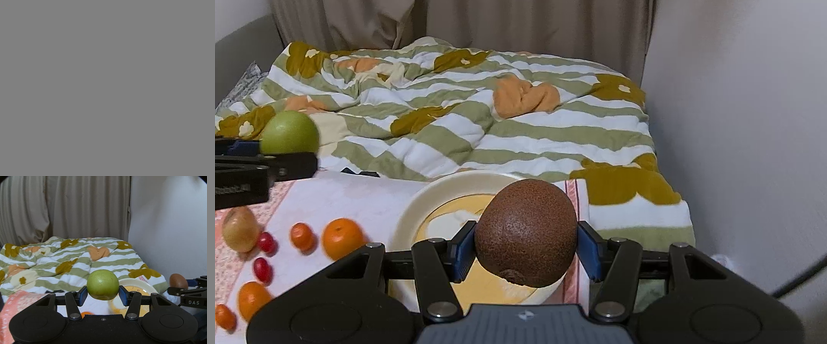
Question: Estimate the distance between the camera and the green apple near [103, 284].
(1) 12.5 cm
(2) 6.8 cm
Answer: (1) 12.5 cm

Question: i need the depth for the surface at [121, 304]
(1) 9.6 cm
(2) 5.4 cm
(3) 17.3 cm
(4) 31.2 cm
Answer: (4) 31.2 cm

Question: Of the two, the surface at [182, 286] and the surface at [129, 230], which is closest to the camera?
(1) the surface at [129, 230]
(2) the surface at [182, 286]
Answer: (2) the surface at [182, 286]

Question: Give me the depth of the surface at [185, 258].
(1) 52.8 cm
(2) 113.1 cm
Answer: (1) 52.8 cm

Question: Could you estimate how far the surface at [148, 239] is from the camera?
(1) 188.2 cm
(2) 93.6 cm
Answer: (2) 93.6 cm

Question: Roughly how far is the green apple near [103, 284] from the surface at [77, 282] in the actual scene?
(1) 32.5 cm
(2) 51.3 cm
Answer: (2) 51.3 cm

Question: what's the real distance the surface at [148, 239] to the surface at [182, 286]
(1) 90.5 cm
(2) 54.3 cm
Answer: (1) 90.5 cm

